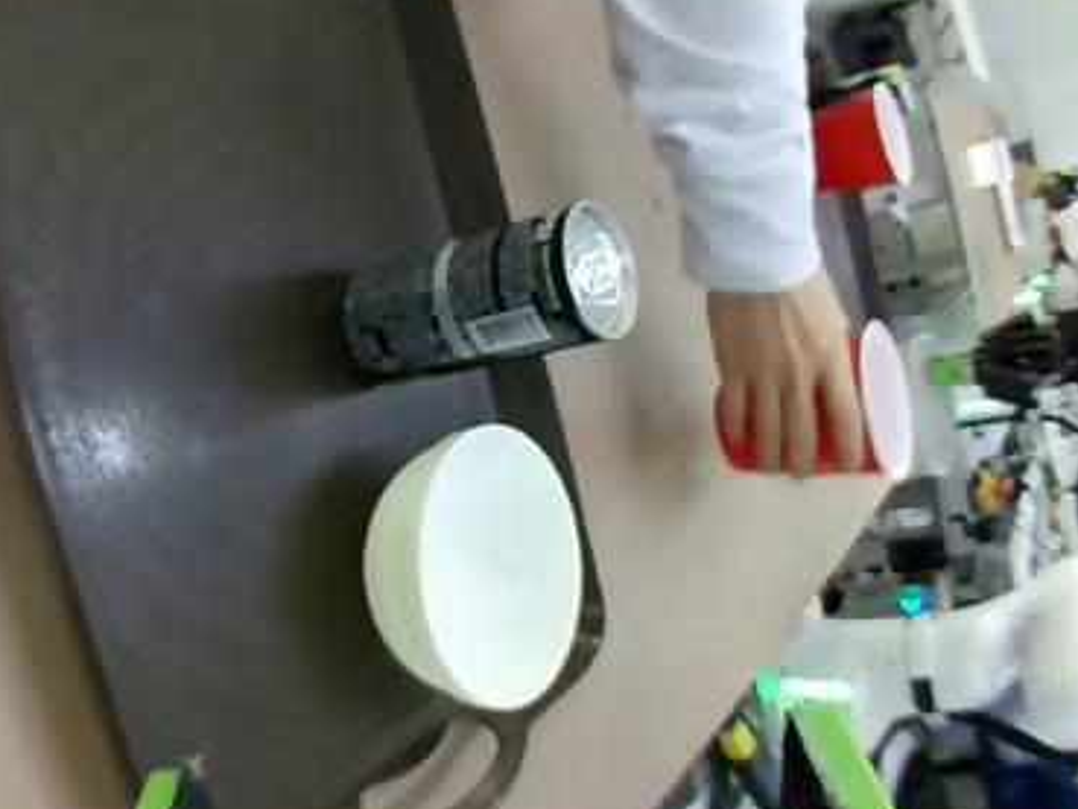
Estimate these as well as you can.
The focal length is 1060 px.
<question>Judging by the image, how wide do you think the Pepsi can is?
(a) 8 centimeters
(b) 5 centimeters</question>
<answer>(b)</answer>
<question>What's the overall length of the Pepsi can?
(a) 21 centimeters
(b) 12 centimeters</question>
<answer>(b)</answer>
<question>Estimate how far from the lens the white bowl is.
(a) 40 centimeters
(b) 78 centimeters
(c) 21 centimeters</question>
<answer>(a)</answer>
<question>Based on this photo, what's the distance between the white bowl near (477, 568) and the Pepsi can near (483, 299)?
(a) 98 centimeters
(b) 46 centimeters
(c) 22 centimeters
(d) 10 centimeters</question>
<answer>(d)</answer>
